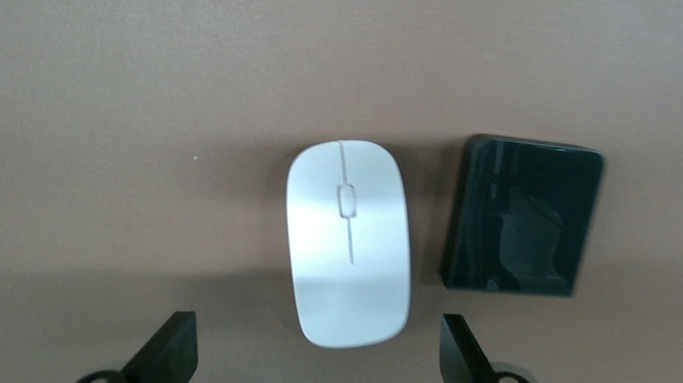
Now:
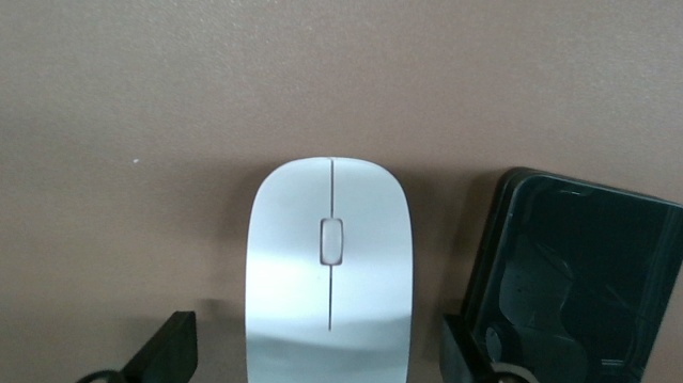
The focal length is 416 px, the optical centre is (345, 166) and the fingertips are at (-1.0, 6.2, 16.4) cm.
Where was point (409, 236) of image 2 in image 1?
[402, 193]
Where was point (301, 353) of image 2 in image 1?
[333, 288]
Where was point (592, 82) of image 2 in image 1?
[532, 64]
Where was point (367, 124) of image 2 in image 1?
[363, 113]
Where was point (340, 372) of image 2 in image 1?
[362, 295]
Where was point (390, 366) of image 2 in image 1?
[397, 287]
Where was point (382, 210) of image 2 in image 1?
[380, 176]
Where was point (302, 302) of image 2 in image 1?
[330, 246]
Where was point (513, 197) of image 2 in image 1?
[475, 157]
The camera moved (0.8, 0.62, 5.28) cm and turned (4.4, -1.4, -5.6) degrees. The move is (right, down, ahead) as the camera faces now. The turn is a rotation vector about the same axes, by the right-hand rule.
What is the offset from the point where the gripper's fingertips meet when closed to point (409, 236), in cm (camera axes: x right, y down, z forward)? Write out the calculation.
Match in image 1: (402, 193)
Lens distortion: small
Without the rotation = (402, 193) rotated by (-4.4, 1.4, 5.6) degrees = (408, 231)
Shift in y = 231 − 236 = -5 px, too small to triangulate
Depth by eye ≈ 14.7 cm
Right of the camera = (x − centre x) × depth ÷ focal length = (409 − 345) × 14.7 ÷ 416 = 2.3 cm
Down from the camera = (y − centre y) × depth ÷ focal length = (236 − 166) × 14.7 ÷ 416 = 2.5 cm
Offset = (right, down, depth) − fingertips = (2.3, 2.5, 14.7) − (-1.0, 6.2, 16.4) = (3.3, -3.7, -1.7) cm
Would closing now pinch that exact spot? no
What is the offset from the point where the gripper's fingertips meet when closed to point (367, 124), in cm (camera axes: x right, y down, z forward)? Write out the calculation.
Match in image 1: (363, 113)
Lens distortion: small
Without the rotation = (363, 113) rotated by (-4.4, 1.4, 5.6) degrees = (377, 148)
Shift in y = 148 − 124 = 24 px
Pixels from centre = 148 − 166 = -18 px
Depth = (focal length × move down − pixels from centre × move ahead) ÷ shift = (416 × 0.62 − (-18) × 5.28) ÷ 24 = (257.92 − (-95.04)) ÷ 24 = 352.96 ÷ 24 = 14.7 cm
Right of the camera = (x − centre x) × depth ÷ focal length = (367 − 345) × 14.7 ÷ 416 = 0.8 cm
Down from the camera = (y − centre y) × depth ÷ focal length = (124 − 166) × 14.7 ÷ 416 = -1.5 cm
Offset = (right, down, depth) − fingertips = (0.8, -1.5, 14.7) − (-1.0, 6.2, 16.4) = (1.8, -7.7, -1.7) cm
Would closing now pinch that exact spot? no
